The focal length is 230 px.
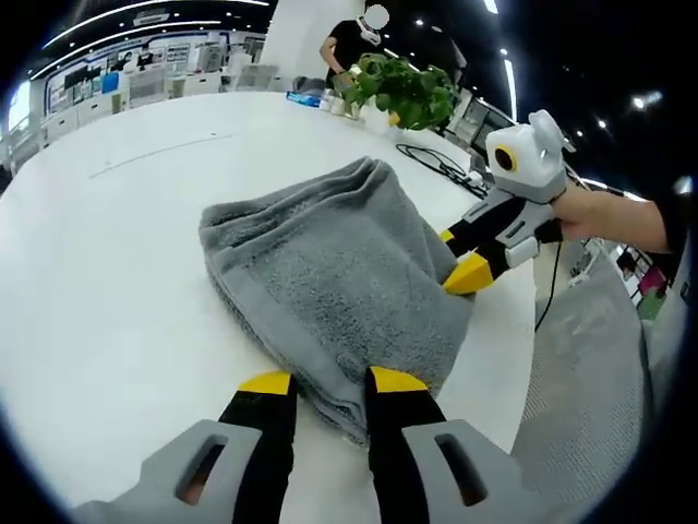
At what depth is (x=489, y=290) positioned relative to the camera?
25.0 centimetres

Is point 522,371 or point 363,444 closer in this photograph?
point 363,444

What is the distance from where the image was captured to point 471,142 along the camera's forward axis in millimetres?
5041

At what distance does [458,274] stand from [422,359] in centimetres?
8.2

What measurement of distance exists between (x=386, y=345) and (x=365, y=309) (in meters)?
0.025

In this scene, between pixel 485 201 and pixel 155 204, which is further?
pixel 485 201

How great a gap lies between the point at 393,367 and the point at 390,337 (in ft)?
0.059

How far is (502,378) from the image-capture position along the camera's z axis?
164mm

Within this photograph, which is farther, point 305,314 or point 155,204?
point 155,204

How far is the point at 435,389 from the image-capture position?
0.123 metres

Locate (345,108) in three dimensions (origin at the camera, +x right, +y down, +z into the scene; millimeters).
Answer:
(13, -465, 572)

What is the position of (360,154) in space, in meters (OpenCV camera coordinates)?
(0.039, -0.221, 0.423)

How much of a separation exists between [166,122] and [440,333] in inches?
24.85

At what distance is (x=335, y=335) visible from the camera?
120 mm

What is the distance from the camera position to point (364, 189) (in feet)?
0.601

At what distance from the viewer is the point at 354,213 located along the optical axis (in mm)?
175

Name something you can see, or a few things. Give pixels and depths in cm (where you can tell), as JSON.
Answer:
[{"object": "black cable", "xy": [431, 158]}, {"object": "potted plant", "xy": [404, 87], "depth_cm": 49.6}, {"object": "white table", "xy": [98, 284]}, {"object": "person", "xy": [354, 38]}, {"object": "grey towel", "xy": [316, 268], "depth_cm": 13.9}]

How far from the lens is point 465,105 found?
15.231 ft
